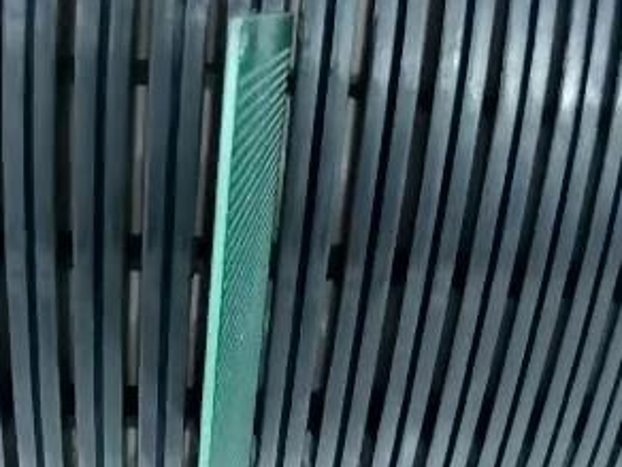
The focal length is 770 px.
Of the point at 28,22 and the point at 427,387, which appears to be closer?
the point at 28,22

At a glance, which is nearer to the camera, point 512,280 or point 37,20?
point 37,20

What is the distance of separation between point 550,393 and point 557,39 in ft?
0.315

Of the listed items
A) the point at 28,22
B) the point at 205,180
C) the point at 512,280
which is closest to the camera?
the point at 28,22

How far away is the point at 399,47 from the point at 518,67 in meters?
0.030

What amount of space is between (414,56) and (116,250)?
8.1 centimetres

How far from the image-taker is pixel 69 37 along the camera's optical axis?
0.522 feet

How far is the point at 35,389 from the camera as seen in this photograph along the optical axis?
0.180 meters

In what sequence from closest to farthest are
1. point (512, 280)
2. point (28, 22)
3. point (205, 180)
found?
1. point (28, 22)
2. point (205, 180)
3. point (512, 280)

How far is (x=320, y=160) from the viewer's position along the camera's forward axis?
0.572ft

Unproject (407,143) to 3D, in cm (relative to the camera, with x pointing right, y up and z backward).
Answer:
(2.2, 2.1, -17.7)

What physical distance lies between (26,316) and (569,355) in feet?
0.469

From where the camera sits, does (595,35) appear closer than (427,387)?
Yes

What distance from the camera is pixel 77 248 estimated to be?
17.0 centimetres

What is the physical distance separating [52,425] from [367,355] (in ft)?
0.270

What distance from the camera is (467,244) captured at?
0.627 ft

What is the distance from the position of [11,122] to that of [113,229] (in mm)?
33

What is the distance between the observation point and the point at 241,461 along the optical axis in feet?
0.616

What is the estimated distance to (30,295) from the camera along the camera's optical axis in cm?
17.1

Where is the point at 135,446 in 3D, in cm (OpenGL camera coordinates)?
(-4.6, -5.6, -19.3)

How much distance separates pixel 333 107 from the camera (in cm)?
17.1

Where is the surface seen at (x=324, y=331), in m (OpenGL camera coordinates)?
(0.004, -0.024, -0.193)

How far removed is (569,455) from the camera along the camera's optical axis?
0.723 feet
